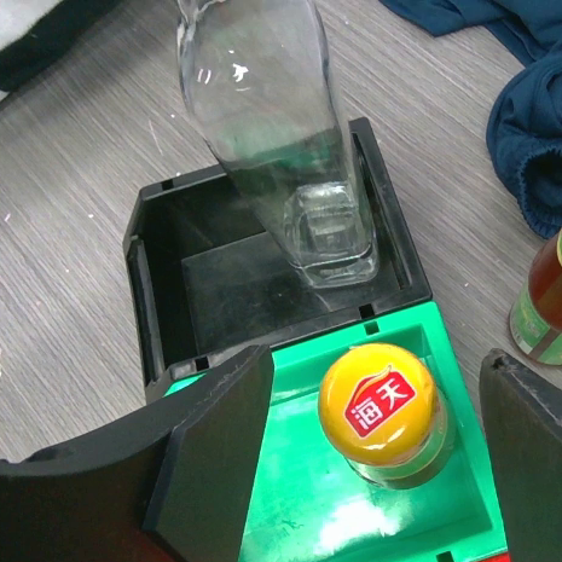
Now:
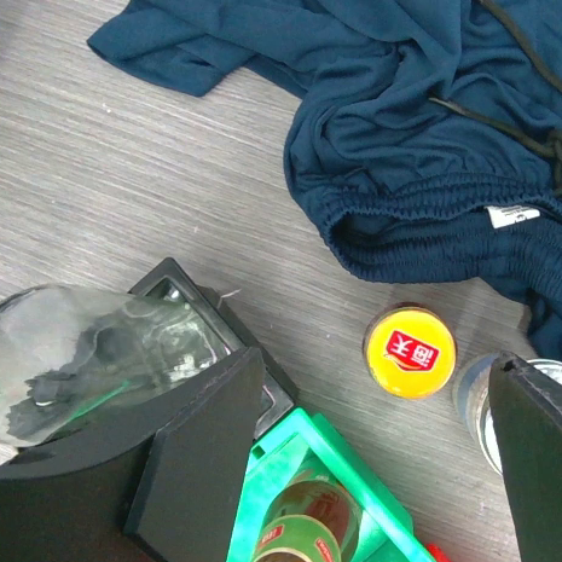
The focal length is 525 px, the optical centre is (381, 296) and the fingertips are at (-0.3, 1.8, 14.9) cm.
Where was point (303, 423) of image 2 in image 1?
[432, 318]
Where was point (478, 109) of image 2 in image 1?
out of view
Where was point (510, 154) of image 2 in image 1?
out of view
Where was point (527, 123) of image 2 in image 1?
out of view
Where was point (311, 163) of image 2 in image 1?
[522, 112]
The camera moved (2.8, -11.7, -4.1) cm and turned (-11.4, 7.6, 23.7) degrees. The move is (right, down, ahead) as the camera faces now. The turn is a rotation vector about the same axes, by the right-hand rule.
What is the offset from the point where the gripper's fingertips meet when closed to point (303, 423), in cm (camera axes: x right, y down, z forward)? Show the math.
Same point in image 1: (432, 318)
Lens distortion: small
With the camera's turn undone = (432, 318) rotated by (11.4, -7.6, -23.7) degrees = (347, 207)
Shift in y = 207 - 423 = -216 px
Pixels from centre = 207 - 296 = -89 px
Depth = (focal length * move down - pixels from centre * move ahead) / shift = (525 * (-11.7) - (-89) * (-4.1)) / (-216) = (-6142.5 - 364.9) / (-216) = -6507.4 / (-216) = 30.1 cm
Right of the camera = (x - centre x) * depth / focal length = (303 - 381) * 30.1 / 525 = -4.5 cm
Down from the camera = (y - centre y) * depth / focal length = (423 - 296) * 30.1 / 525 = 7.3 cm
From the fingertips = (right, down, depth) - fingertips = (-4.5, 7.3, 30.1) - (-0.3, 1.8, 14.9) = (-4.2, 5.5, 15.2) cm
If I closed now, would that point be between the fingertips? no
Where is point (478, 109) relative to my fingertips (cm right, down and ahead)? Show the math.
Same point in image 1: out of view, so can't triangulate
Estimated depth: about 36.1 cm
Right of the camera = (x - centre x) * depth / focal length = (478 - 381) * 36.1 / 525 = 6.7 cm
Down from the camera = (y - centre y) * depth / focal length = (109 - 296) * 36.1 / 525 = -12.9 cm
From the fingertips = (right, down, depth) - fingertips = (6.7, -12.9, 36.1) - (-0.3, 1.8, 14.9) = (7.0, -14.7, 21.2) cm
If I closed now, would that point be between the fingertips? no
